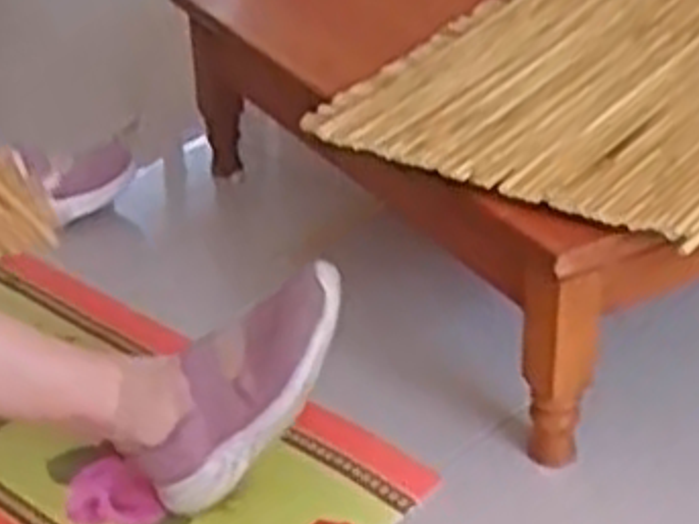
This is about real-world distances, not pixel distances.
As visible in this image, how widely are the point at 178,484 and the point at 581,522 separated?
0.328m

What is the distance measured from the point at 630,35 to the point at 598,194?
300mm

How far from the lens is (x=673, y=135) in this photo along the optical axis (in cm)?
113.9

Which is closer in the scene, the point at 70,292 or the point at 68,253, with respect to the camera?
the point at 70,292

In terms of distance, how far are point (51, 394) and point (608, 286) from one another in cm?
44.9

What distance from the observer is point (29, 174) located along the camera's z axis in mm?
1010

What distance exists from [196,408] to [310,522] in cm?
13.4

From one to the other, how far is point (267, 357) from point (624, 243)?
288 mm

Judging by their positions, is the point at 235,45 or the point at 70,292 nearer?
the point at 70,292

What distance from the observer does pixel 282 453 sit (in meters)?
1.101

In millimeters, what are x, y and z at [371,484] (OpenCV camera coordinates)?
(18, 185, 1116)

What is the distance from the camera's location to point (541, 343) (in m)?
1.099

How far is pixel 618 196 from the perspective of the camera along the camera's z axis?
1059mm

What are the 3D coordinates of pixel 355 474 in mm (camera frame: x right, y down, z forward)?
(5, 176, 1116)

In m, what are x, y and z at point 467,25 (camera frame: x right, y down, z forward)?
(0.114, -0.231, 1.355)

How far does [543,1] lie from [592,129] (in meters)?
0.285

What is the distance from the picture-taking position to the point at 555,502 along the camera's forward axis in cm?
111.5

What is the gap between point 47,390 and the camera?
1.055 meters

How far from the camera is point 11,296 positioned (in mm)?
1338

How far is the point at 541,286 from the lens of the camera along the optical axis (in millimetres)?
1078
